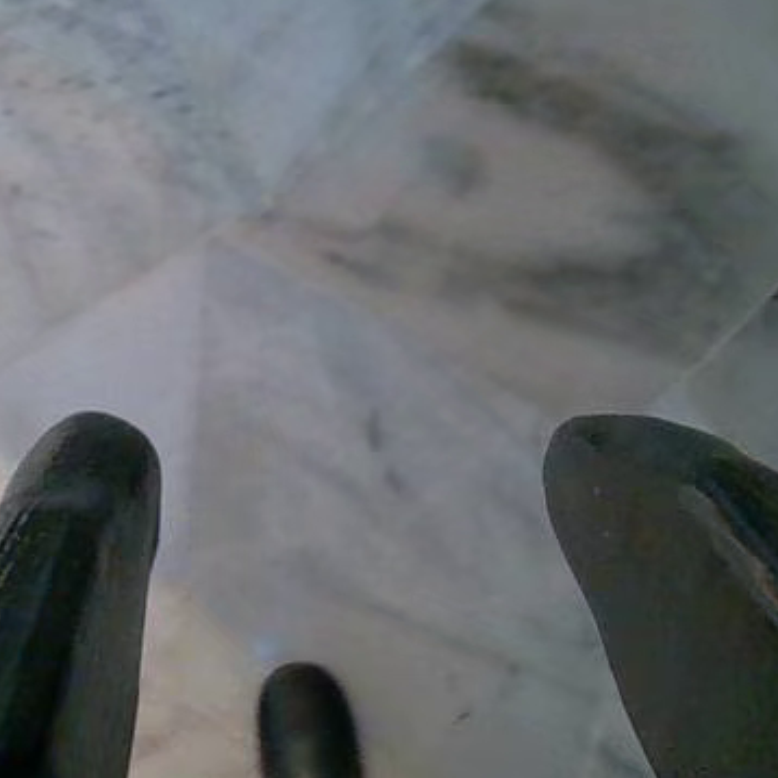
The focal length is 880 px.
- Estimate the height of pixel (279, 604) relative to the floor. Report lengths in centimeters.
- approximately 0.0cm
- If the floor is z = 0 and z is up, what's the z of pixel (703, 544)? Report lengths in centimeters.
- approximately 59.2cm
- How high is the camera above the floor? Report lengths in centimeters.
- approximately 66.8cm
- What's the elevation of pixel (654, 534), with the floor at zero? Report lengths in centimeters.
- approximately 58.4cm
